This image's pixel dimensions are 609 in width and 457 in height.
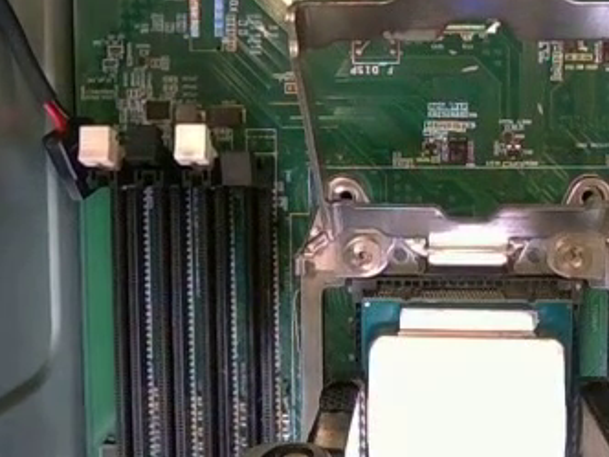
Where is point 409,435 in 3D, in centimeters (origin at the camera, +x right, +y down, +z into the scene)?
(2.3, 4.5, 15.9)

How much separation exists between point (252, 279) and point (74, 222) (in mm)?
43

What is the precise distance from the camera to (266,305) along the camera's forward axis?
17.0 cm

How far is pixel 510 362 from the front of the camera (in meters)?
0.153

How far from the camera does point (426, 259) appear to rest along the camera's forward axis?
0.158 m

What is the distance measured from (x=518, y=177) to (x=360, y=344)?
0.052 m

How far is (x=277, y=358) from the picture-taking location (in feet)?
0.563

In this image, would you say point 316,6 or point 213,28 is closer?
point 316,6

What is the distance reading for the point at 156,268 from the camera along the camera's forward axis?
172 mm

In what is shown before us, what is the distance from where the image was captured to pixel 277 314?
0.170m

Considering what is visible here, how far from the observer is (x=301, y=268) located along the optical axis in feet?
0.547

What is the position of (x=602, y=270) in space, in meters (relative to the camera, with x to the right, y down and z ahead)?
(0.065, 0.009, 0.152)

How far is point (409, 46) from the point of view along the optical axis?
158 millimetres

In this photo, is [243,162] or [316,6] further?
[243,162]

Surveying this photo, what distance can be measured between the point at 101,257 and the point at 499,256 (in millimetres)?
91

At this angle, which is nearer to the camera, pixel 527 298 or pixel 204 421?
pixel 527 298
